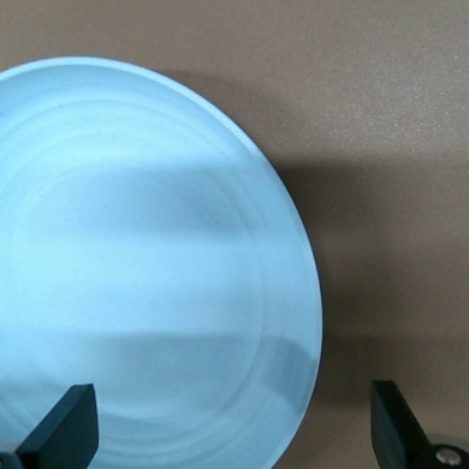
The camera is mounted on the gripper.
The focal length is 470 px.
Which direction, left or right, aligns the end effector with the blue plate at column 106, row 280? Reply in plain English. Compared with the jaws, the blue plate is off to the left.
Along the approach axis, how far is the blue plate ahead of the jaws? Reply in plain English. The approach depth from the fingertips to the blue plate is about 5.2 cm.
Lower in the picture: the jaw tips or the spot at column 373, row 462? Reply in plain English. The spot at column 373, row 462 is lower in the picture.
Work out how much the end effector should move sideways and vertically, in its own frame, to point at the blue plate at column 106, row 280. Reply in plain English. The in-plane displacement from the gripper axis to the blue plate at column 106, row 280 amounts to 6.1 cm left and 2.7 cm up.
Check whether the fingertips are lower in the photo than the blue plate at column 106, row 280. Yes.
